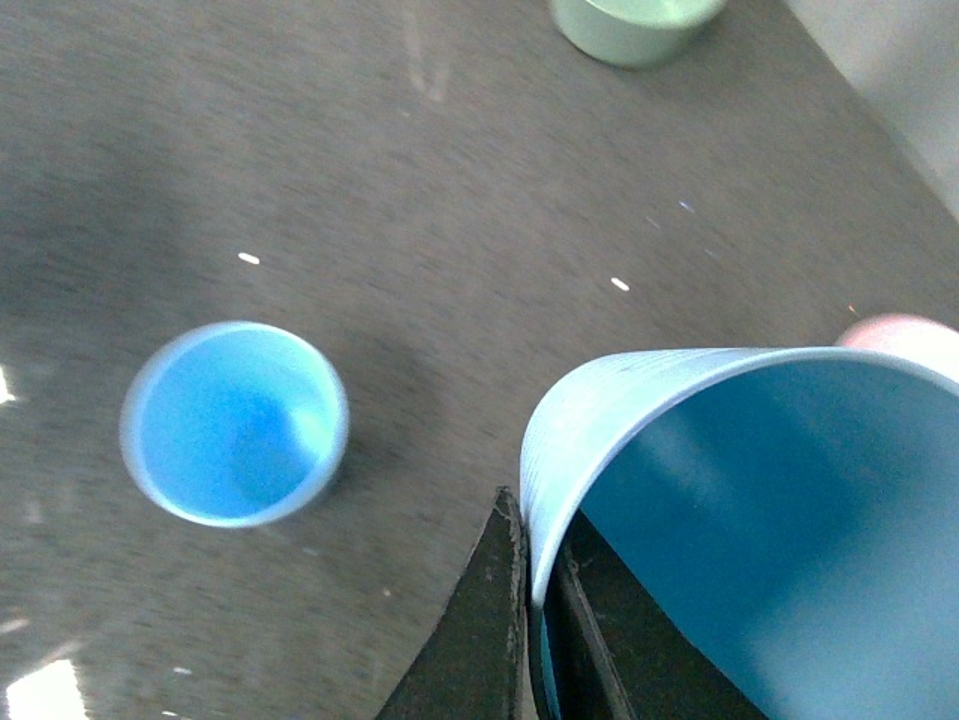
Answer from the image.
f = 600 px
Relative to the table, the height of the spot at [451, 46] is 0.0cm.
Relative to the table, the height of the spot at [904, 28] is 4.3cm.
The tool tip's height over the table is 20.5cm.
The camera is 30.5cm above the table.
